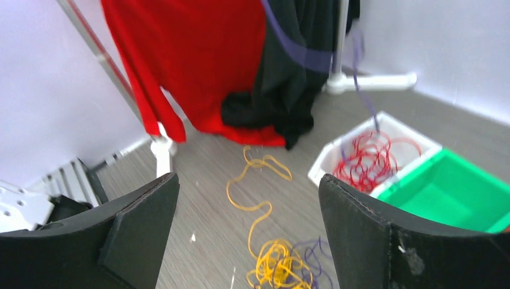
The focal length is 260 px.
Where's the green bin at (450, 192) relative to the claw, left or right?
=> Right
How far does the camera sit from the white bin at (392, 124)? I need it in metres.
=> 0.468m
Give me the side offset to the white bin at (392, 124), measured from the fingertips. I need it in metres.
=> 0.258m right
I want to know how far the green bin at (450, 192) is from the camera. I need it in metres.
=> 0.429m
